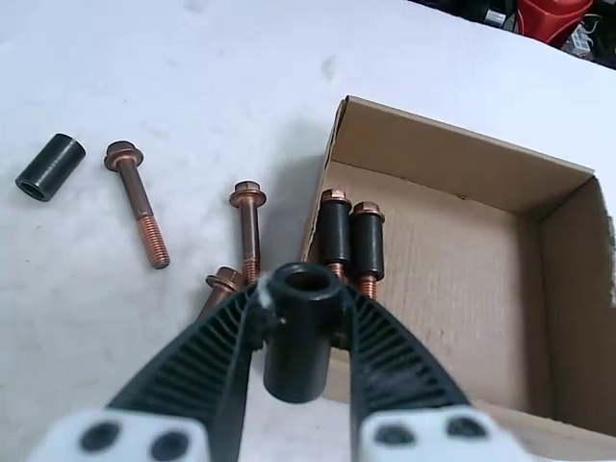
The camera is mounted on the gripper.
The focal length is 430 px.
Input: Can you tell me whether point column 250, row 346 or point column 367, row 130 is closer to the camera?
Output: Point column 250, row 346.
Input: Depth reading at the cardboard box at pixel column 463, row 159?
Output: Estimated at 258mm.
Input: ok so point column 206, row 193 and the black sleeve at pixel column 298, row 336, which one is further away from the camera in this shot
Output: Farther: point column 206, row 193
Input: For point column 64, row 367 and point column 407, row 275, whose distance to the camera is larger?
Output: Point column 407, row 275 is farther.
Input: Tell me the distance between the camera and point column 142, row 68.
Output: Around 293mm.
Input: Give me the range from the camera to point column 130, row 142.
Output: Roughly 243mm.
